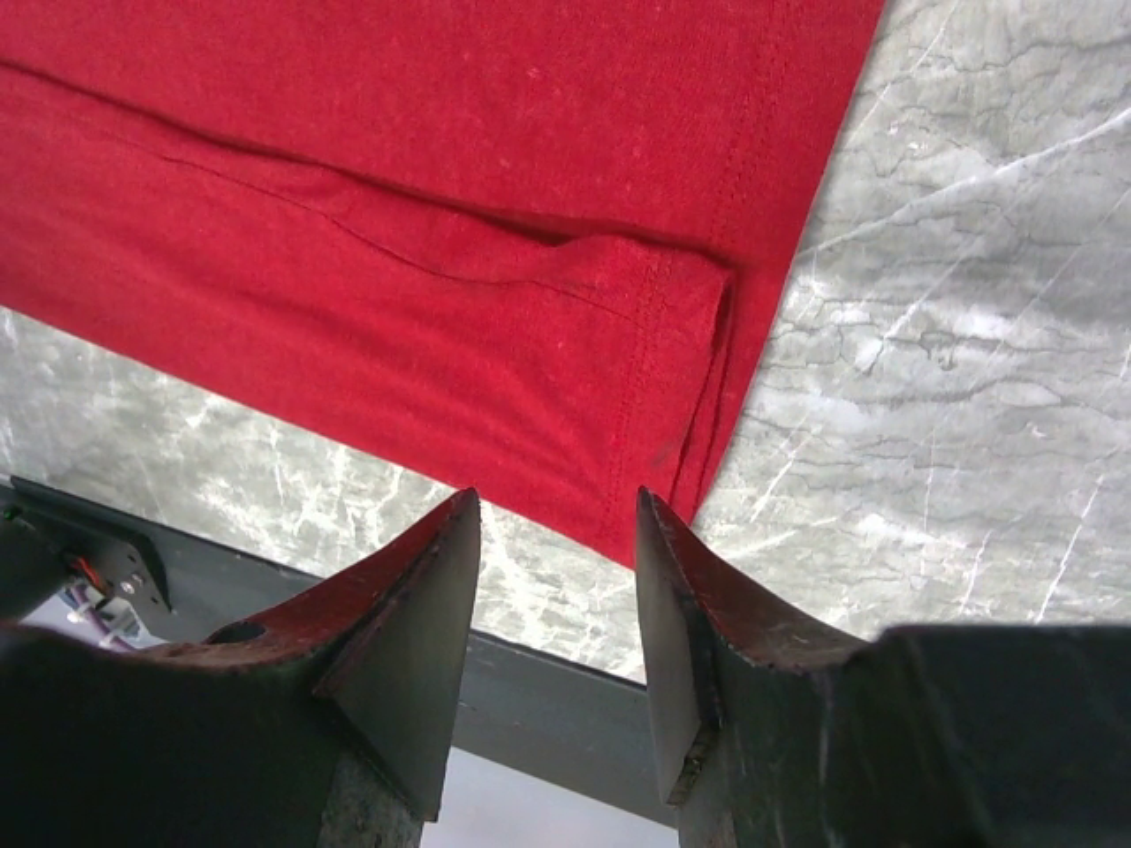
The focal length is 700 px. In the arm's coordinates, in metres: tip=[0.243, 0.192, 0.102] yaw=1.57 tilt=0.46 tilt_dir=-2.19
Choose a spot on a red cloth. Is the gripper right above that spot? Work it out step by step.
Red cloth: pixel (472, 239)
Where the gripper would land: (664, 337)
Offset right in the image: about -0.066 m
Offset up in the image: about 0.021 m
Image right, in the arm's axes = (cos(yaw), sin(yaw)) = (cos(1.57), sin(1.57)) = (0.001, 1.000)
Image up, in the arm's axes = (-sin(yaw), cos(yaw)) = (-1.000, 0.001)
Move = offset right * image right + offset up * image up = -0.066 * (0.001, 1.000) + 0.021 * (-1.000, 0.001) = (-0.021, -0.066) m
Goal = tip + move = (0.243, 0.192) + (-0.021, -0.066) = (0.222, 0.126) m
Distance to move = sqrt((-0.021)^2 + (-0.066)^2) = 0.069 m
Lined up (within 0.02 m)? 0.069 >= 0.02, so no
